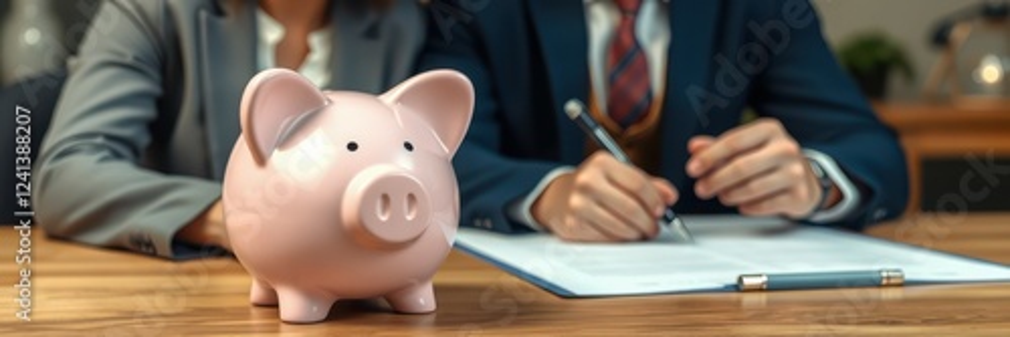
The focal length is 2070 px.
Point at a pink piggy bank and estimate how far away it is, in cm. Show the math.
Pixel: (346, 190)
Edges: (251, 289), (461, 75)
Apparent size = sqrt((461 - 251)**2 + (289 - 75)**2) = 300 px
Real size ~ 20.0 cm
Distance = focal length * real size / apparent size = 2070 * 20.0 / 300 = 138.0 cm
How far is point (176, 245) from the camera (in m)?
1.759
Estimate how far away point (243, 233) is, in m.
1.394
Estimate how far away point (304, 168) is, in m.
1.362
